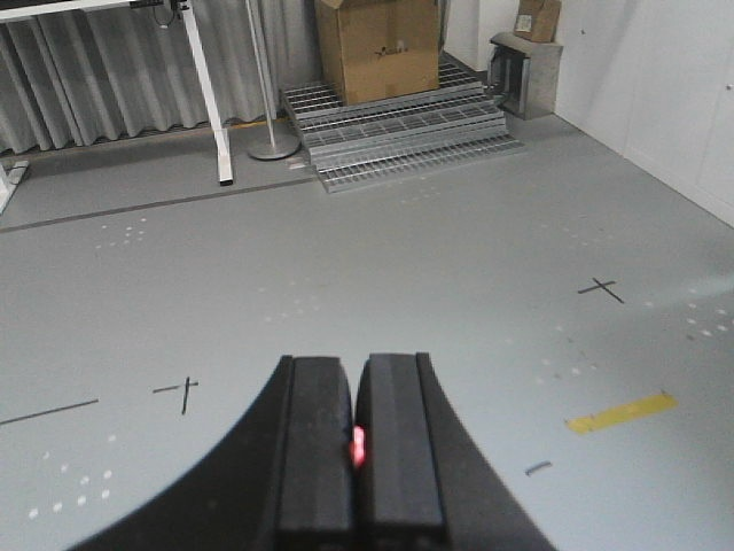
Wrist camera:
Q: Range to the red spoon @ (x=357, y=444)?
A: 0.11 m
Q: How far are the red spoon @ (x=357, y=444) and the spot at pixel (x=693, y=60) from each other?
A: 2.32 m
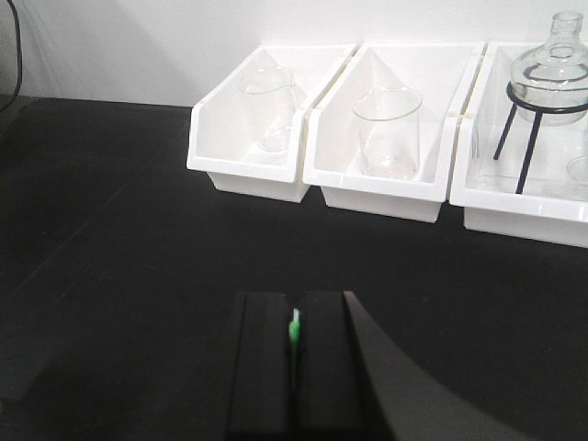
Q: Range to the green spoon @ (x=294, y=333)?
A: 0.10 m
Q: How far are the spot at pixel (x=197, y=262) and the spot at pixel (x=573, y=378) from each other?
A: 0.36 m
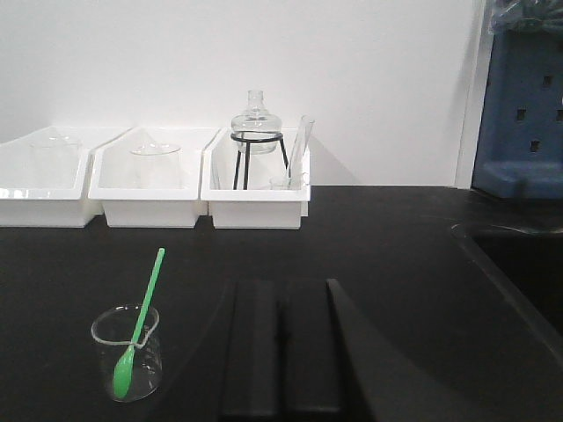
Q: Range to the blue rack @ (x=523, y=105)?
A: 0.75 m
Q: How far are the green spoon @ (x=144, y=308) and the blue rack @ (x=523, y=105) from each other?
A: 0.71 m
